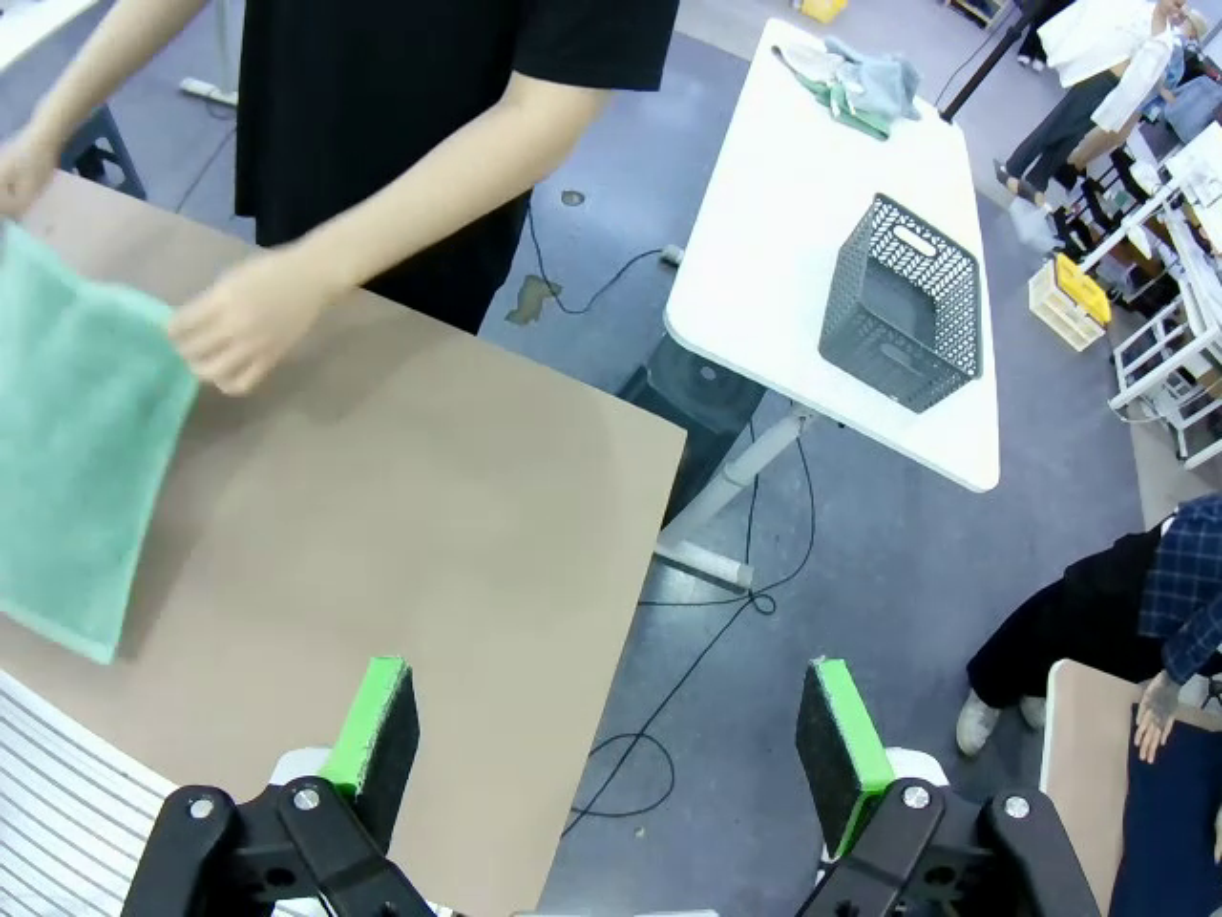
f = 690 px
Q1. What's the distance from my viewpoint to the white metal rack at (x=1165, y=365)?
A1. 2.514m.

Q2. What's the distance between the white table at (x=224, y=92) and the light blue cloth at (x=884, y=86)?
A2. 2.162m or so.

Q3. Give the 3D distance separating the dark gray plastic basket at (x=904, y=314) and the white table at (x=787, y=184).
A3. It's about 0.313m.

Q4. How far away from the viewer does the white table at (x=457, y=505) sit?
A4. I'd say 0.724m.

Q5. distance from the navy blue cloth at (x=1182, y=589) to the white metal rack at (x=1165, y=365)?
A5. Somewhere around 2.309m.

